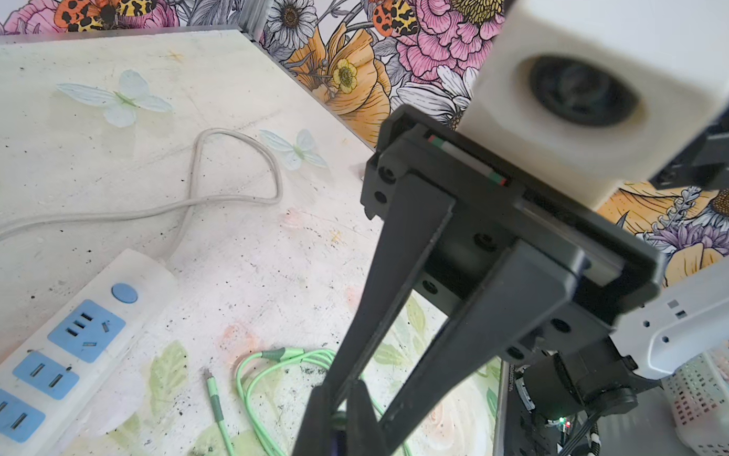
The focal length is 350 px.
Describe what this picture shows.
A black two-fingered robot gripper reaches over a pale, patterned tabletop holding a white multi-socket extension and some cables, with a colorful floral backdrop behind.

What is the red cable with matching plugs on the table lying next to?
The cable with matching plugs is green, not red; it lies near the power strip.

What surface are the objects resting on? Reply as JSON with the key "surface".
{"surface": "white table with a faded floral and butterfly pattern"}

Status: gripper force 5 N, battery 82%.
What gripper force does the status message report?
The reported gripper force is 5 N.

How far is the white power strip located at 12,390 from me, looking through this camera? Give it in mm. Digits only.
205

